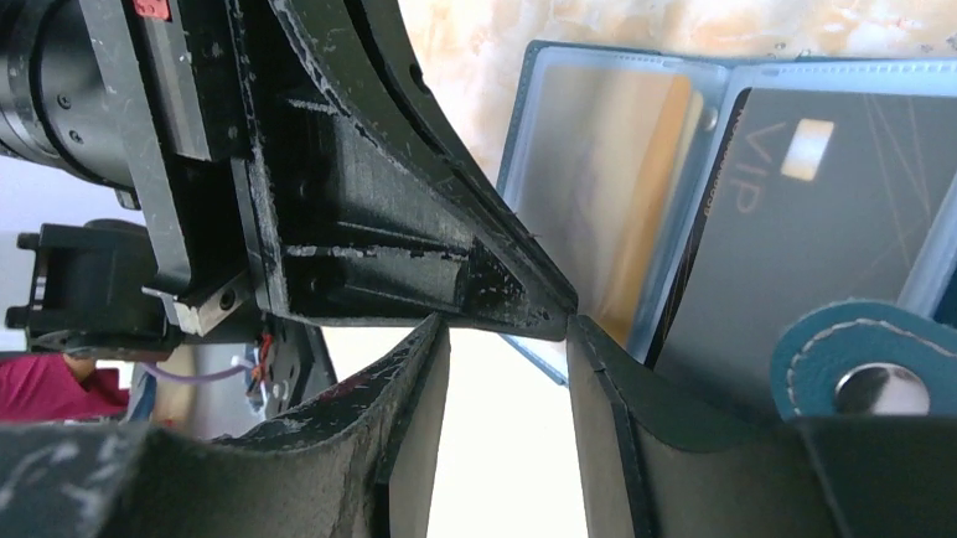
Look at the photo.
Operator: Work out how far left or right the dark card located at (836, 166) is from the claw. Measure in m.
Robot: right 0.062 m
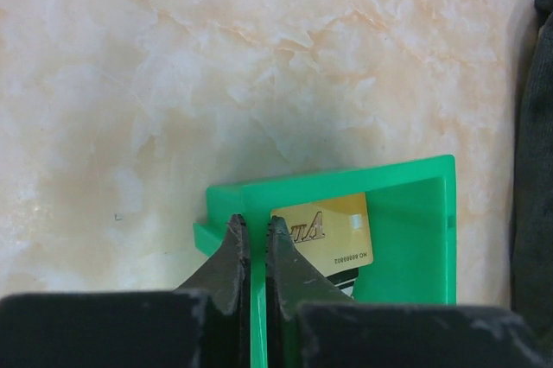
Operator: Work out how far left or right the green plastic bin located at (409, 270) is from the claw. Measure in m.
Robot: right 0.085 m
